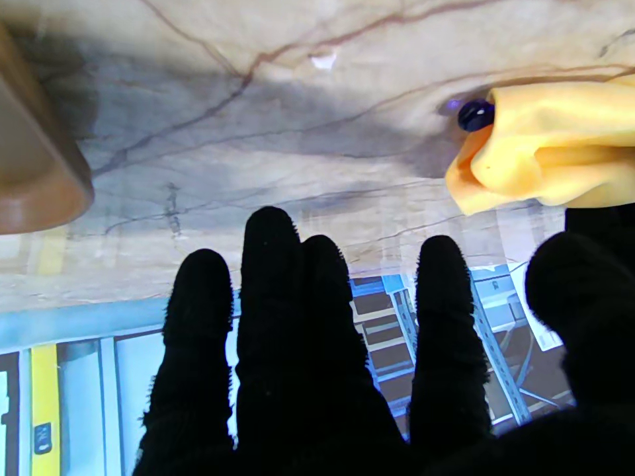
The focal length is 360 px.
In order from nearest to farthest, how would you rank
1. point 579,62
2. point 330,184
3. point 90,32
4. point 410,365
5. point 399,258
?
point 90,32 → point 579,62 → point 330,184 → point 399,258 → point 410,365

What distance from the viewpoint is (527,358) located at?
1.354ft

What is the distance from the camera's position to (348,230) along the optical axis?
22.3cm

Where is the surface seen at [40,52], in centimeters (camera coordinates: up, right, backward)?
(3.9, -5.8, -7.9)

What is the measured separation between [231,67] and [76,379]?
31.4 cm

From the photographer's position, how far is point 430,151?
142 millimetres

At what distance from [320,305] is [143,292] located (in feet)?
0.801

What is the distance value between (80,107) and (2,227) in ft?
0.168

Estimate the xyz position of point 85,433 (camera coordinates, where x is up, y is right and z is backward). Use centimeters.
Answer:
(-15.0, -17.7, -28.9)

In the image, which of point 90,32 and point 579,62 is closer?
point 90,32

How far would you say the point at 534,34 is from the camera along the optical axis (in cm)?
8.9

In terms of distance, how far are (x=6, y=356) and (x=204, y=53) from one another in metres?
0.330

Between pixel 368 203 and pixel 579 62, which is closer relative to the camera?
pixel 579 62

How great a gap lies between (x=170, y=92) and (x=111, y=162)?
0.133 ft

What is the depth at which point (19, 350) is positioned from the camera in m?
0.299

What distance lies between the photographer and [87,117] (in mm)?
100

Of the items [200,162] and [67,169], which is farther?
[200,162]

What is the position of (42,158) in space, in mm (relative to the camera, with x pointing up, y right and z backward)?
(20, -68, -94)

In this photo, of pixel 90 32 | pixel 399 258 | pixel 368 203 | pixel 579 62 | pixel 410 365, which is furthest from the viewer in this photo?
pixel 410 365

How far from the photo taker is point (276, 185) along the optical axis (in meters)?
0.153

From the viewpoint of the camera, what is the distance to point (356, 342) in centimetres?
10.2

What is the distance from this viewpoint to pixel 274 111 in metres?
0.107

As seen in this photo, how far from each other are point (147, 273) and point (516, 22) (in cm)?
24.4
